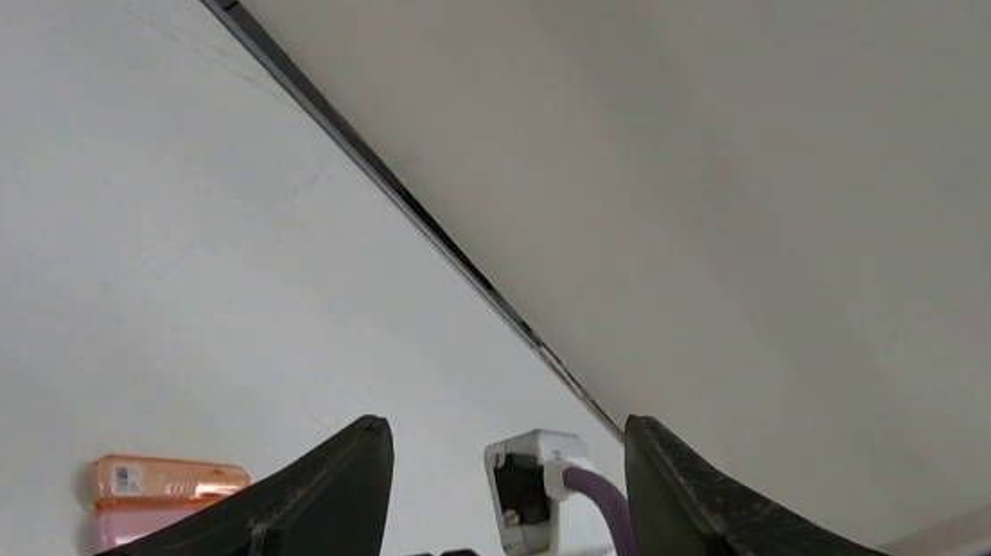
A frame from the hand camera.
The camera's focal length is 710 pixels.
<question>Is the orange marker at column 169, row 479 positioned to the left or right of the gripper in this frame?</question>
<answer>left</answer>
